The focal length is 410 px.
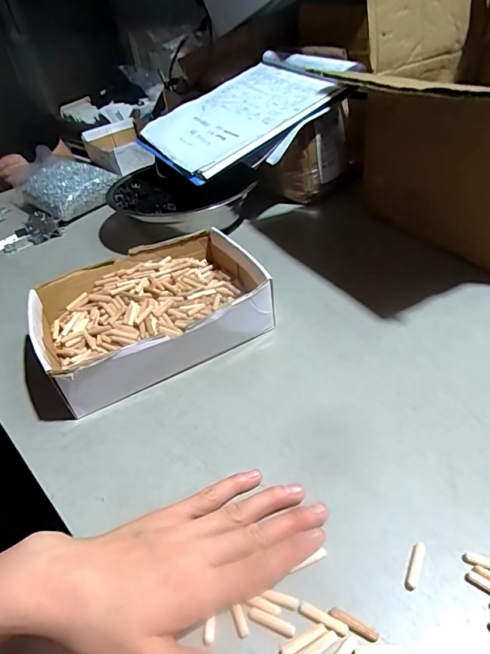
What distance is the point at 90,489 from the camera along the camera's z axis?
344 millimetres

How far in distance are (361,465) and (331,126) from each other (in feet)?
1.790

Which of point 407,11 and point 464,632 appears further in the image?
point 407,11

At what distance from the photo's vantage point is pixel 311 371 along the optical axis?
1.376 feet

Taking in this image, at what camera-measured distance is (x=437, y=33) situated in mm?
566

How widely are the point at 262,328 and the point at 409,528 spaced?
0.242m

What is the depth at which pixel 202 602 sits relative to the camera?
0.250 meters

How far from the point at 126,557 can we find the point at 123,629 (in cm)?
3.9

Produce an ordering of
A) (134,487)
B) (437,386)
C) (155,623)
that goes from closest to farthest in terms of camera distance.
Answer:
(155,623)
(134,487)
(437,386)

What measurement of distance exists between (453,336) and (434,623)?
271 millimetres

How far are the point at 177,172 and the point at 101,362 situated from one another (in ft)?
1.141

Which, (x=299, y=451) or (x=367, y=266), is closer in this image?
(x=299, y=451)

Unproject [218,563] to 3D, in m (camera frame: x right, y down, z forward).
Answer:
(-0.017, 0.155, 0.266)

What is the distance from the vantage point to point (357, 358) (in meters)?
0.427

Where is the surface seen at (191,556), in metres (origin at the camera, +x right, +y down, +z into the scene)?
(-0.035, 0.150, 0.266)

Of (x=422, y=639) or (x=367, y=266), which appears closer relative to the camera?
(x=422, y=639)

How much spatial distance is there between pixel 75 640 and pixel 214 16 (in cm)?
91.7

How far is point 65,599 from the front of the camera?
0.240 m

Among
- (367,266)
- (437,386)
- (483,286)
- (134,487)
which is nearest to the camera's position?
(134,487)

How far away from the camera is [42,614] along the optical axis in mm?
237

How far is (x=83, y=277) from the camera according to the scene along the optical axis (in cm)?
50.4

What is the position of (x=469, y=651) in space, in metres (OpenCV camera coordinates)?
(0.131, 0.189, 0.238)

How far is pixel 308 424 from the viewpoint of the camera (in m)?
0.370
